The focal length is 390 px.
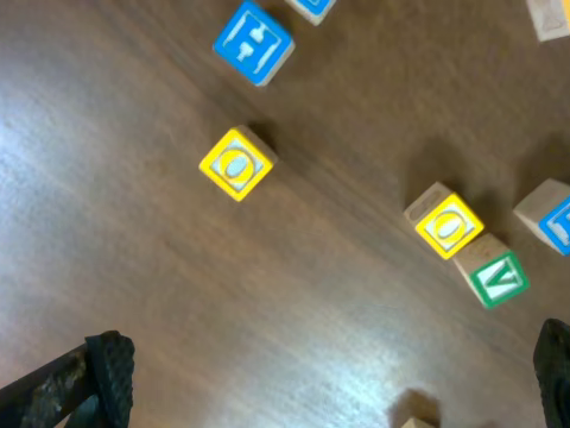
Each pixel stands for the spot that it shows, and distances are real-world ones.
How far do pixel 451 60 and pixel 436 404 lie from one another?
0.253m

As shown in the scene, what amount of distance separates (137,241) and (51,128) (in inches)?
3.40

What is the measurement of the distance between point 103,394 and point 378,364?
243mm

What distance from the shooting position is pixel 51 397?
0.223 ft

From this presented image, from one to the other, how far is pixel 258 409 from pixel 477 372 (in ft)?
0.569

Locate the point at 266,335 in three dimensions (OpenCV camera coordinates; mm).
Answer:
(-13, 89, 285)

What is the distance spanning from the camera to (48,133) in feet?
0.832

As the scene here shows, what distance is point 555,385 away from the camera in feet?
0.248

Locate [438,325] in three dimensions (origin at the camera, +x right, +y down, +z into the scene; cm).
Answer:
(11.2, 8.1, 27.1)

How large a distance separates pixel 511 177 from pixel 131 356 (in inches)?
9.34

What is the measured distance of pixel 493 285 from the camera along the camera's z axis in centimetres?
22.6

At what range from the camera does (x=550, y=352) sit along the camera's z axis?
77mm

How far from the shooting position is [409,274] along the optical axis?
0.261m

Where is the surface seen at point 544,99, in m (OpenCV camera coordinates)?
(0.158, -0.070, 0.219)

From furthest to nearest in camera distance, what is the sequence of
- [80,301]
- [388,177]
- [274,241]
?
[80,301]
[274,241]
[388,177]

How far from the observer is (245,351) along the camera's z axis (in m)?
0.291

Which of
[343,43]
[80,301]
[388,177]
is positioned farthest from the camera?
[80,301]

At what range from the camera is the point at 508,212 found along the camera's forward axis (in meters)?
0.241

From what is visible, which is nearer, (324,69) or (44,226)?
(324,69)

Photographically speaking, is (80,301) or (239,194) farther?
(80,301)

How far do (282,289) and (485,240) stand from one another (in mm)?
141

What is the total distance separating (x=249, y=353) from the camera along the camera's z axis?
0.956 ft

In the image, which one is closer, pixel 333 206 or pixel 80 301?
pixel 333 206
